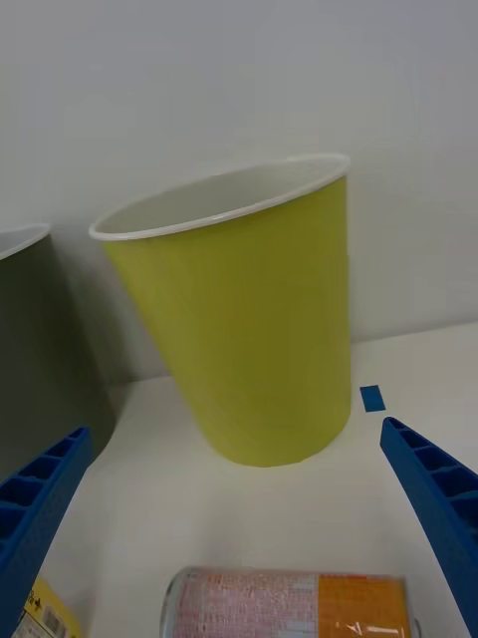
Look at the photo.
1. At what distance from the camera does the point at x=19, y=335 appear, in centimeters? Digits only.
32
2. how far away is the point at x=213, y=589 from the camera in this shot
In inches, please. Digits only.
9
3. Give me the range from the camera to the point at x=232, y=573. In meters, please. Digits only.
0.23
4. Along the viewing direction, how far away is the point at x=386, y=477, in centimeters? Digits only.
31
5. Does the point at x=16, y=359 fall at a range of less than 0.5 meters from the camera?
yes
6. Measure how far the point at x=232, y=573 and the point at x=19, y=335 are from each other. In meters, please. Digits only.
0.25
